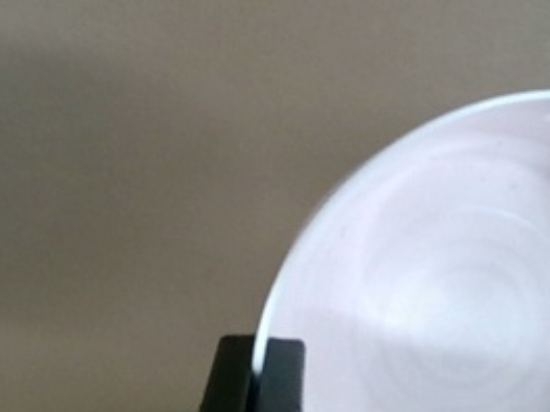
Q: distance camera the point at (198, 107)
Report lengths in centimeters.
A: 36.7cm.
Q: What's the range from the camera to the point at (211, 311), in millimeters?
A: 387mm.
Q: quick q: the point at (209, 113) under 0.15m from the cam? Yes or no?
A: No.
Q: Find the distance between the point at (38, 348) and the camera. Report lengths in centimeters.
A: 38.0cm.
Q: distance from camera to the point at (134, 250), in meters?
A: 0.377m.
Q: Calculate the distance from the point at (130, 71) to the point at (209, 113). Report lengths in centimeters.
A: 4.0cm.
